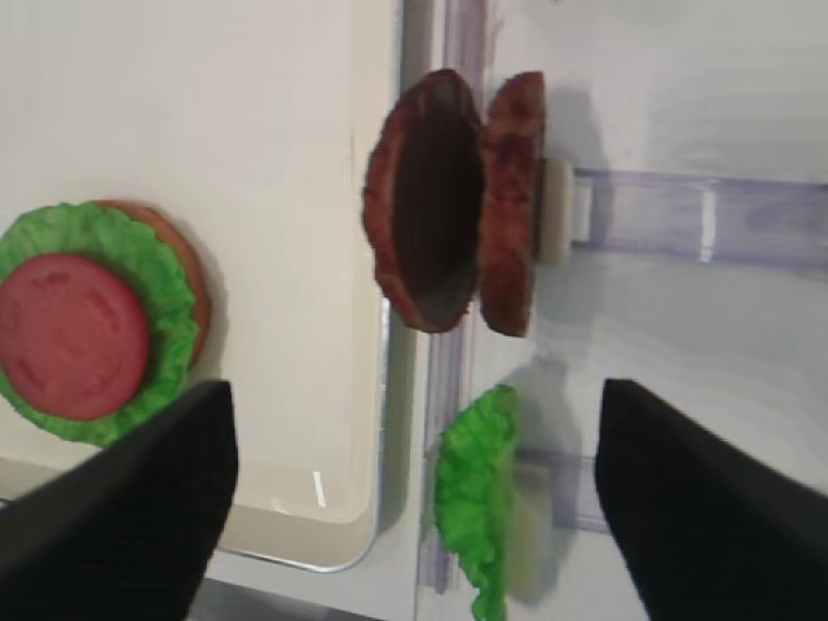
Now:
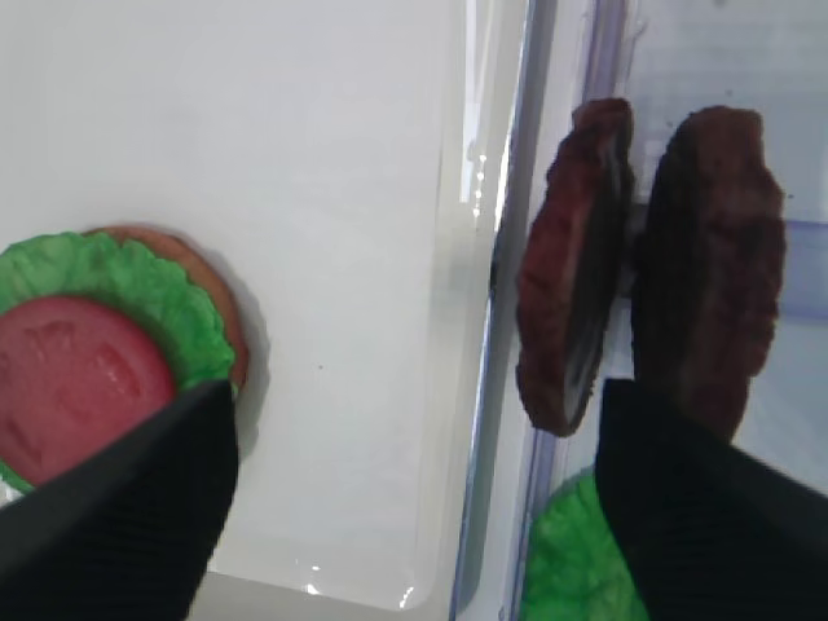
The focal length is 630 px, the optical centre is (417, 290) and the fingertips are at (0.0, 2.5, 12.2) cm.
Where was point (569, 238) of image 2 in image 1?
[388, 158]
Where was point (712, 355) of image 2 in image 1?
[491, 238]
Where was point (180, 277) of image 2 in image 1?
[150, 236]
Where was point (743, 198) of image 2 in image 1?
[504, 124]
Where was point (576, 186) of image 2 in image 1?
[396, 124]
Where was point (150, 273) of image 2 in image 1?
[127, 234]
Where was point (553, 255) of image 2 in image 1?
[378, 171]
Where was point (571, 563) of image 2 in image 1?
[474, 470]
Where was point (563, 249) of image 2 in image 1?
[384, 165]
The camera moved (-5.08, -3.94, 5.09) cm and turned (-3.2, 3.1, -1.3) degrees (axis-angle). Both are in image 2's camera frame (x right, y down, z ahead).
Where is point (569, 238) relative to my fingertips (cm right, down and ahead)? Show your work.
Same point in image 1: (388, 158)
Lens distortion: small
Without the rotation = (388, 158) rotated by (3.2, -3.1, 1.3) degrees = (357, 119)
Disparity in x = 357 - 569 = -212 px
Pixels from centre = 357 - 417 = -60 px
Depth = (focal length · move right - pixels from centre · move ahead) / disparity = (630 · (-5.08) - (-60) · 5.09) / (-212) = (-3200.4 - (-305.4)) / (-212) = -2895 / (-212) = 13.7 cm
Right of the camera = (x - centre x) · depth / focal length = (569 - 417) · 13.7 / 630 = 3.3 cm
Down from the camera = (y - centre y) · depth / focal length = (238 - 290) · 13.7 / 630 = -1.1 cm
Offset = (right, down, depth) - fingertips = (3.3, -1.1, 13.7) - (0.0, 2.5, 12.2) = (3.3, -3.6, 1.5) cm
If I closed now, would that point be between the fingertips? no
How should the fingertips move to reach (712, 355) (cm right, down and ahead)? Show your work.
Same point in image 1: (491, 238)
Lens distortion: small
Without the rotation = (491, 238) rotated by (3.2, -3.1, 1.3) degrees = (459, 204)
Disparity in x = 459 - 712 = -253 px
Pixels from centre = 459 - 417 = 42 px
Depth = (focal length · move right - pixels from centre · move ahead) / disparity = (630 · (-5.08) - 42 · 5.09) / (-253) = (-3200.4 - 213.78) / (-253) = -3414.18 / (-253) = 13.5 cm
Right of the camera = (x - centre x) · depth / focal length = (712 - 417) · 13.5 / 630 = 6.3 cm
Down from the camera = (y - centre y) · depth / focal length = (355 - 290) · 13.5 / 630 = 1.4 cm
Offset = (right, down, depth) - fingertips = (6.3, 1.4, 13.5) - (0.0, 2.5, 12.2) = (6.3, -1.1, 1.3) cm
If I closed now, would that point be between the fingertips? no
